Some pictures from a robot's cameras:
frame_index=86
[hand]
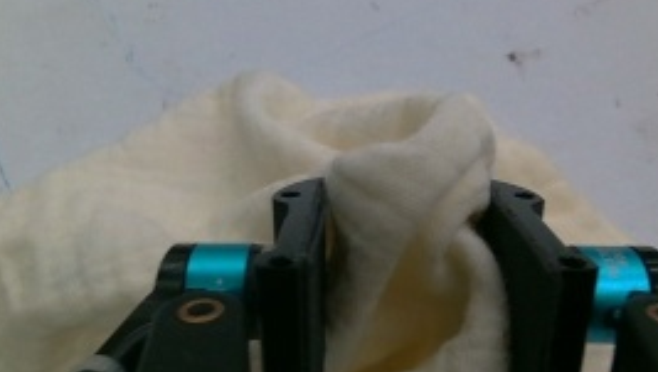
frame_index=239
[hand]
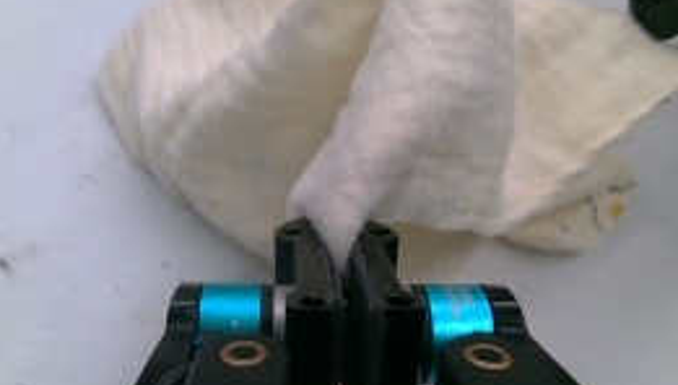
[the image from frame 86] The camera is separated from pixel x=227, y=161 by sixteen centimetres.
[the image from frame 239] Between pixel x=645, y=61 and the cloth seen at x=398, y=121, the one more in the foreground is the cloth seen at x=398, y=121.
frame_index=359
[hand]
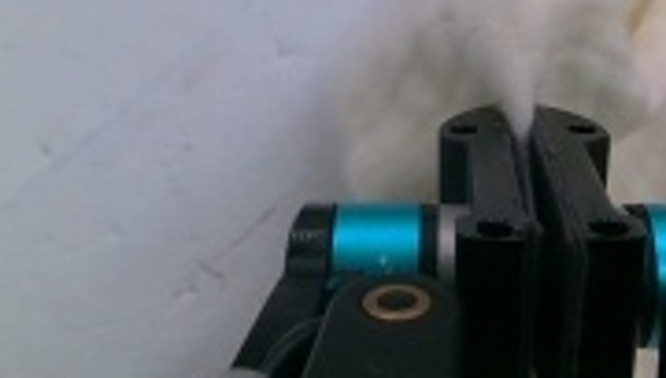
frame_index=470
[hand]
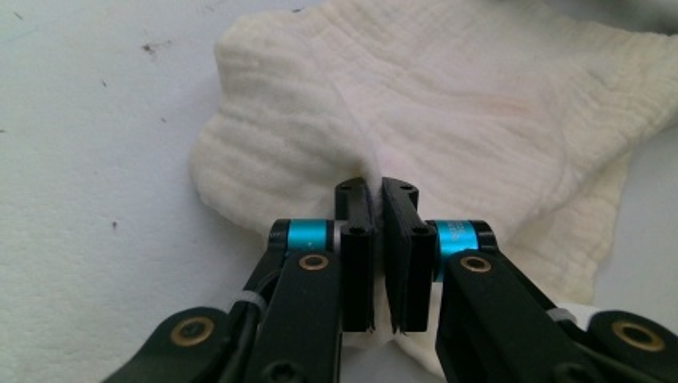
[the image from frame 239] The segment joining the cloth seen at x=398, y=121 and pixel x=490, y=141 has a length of four centimetres.
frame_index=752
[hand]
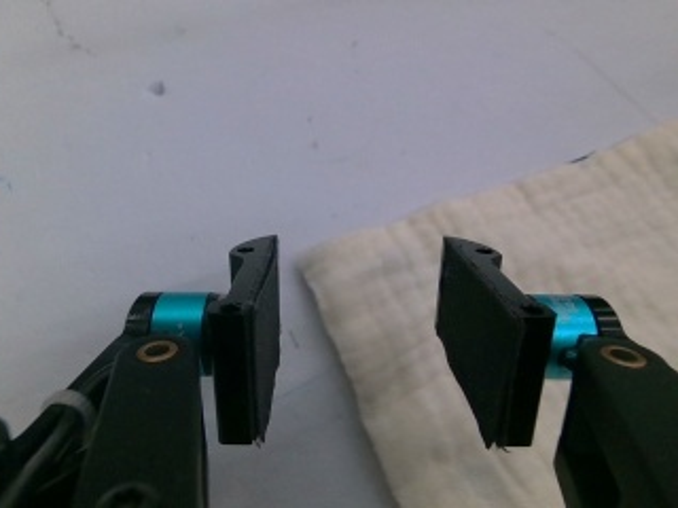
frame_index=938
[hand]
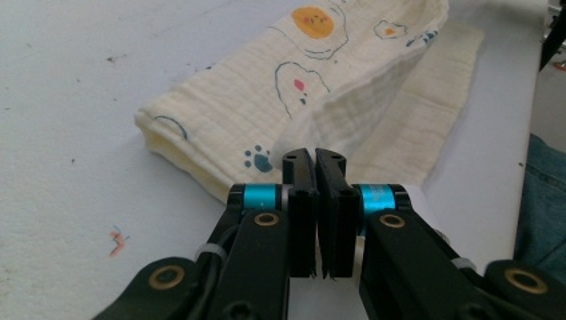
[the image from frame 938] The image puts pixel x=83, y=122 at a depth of sixteen centimetres.
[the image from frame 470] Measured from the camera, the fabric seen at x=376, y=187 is eleven centimetres away.
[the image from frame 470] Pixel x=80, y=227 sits twelve centimetres from the camera.
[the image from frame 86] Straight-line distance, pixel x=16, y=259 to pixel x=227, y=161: six centimetres.
